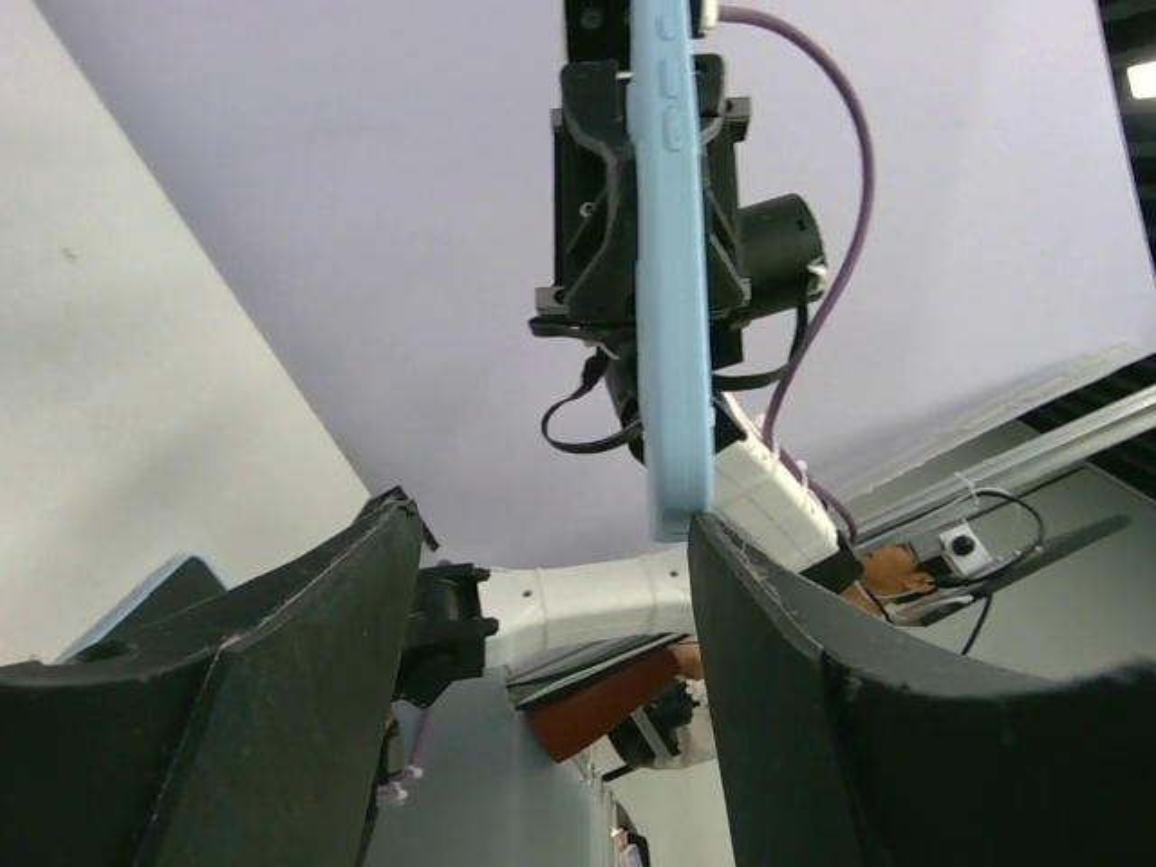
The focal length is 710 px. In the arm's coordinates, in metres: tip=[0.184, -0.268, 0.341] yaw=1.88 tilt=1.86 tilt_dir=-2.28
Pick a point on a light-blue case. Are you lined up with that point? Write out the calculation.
Light-blue case: at (676, 407)
Going straight down, the gripper lands: left of the picture
Error right in the picture ≈ -0.007 m, ignoring height (the point only appears right of the landing spot because of the viewpoint)
Error up in the picture ≈ 0.008 m
Picture right, in the arm's axes = (cos(yaw), sin(yaw)) = (cos(1.88), sin(1.88)) = (-0.304, 0.953)
Picture up, in the arm's axes = (-sin(yaw), cos(yaw)) = (-0.953, -0.304)
Move = error right · picture right + error up · picture up = -0.007 · (-0.304, 0.953) + 0.008 · (-0.953, -0.304) = (-0.005, -0.009) m
New position = tip + move = (0.184, -0.268) + (-0.005, -0.009) = (0.179, -0.277) m
Length of the move = √((-0.005)² + (-0.009)²) = 0.010 m
Lined up (within 0.02 m)? 0.010 < 0.02, so yes
